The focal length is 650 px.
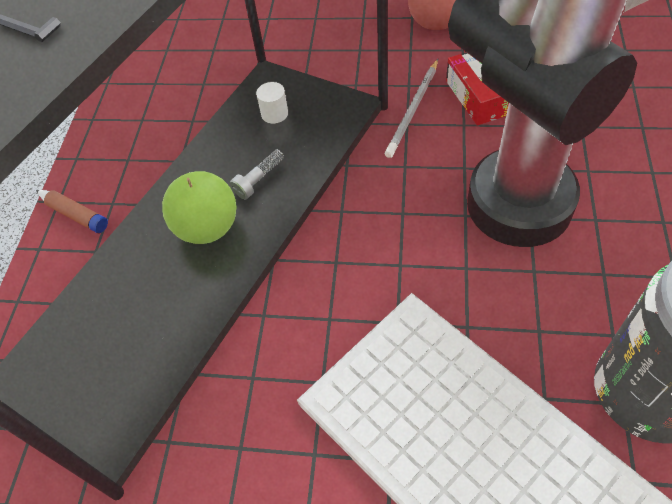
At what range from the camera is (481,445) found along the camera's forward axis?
1.520ft

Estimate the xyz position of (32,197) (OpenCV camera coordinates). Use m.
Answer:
(-0.896, -0.161, 1.879)

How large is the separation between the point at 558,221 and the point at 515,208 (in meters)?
0.036

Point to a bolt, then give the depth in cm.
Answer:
(255, 175), 60.0 cm

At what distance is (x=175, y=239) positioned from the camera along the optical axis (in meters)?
0.585

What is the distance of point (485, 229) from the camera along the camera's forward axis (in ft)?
1.872

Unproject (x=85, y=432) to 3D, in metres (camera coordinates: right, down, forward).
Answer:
(-0.192, 0.139, 0.490)

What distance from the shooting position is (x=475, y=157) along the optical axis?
24.81 inches

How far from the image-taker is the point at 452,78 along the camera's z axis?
0.672 meters

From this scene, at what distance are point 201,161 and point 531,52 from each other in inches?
13.20

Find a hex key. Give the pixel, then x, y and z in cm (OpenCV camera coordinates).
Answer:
[28,28], at (-14.9, -10.8, 30.8)

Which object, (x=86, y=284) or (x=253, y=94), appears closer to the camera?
(x=86, y=284)

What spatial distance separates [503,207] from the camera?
21.74 inches

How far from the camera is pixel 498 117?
654 millimetres

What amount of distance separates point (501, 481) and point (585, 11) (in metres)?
0.310

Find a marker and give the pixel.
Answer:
(74, 210)

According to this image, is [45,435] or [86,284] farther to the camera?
[86,284]

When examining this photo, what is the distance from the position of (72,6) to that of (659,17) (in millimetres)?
647

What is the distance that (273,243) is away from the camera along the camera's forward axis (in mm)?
576
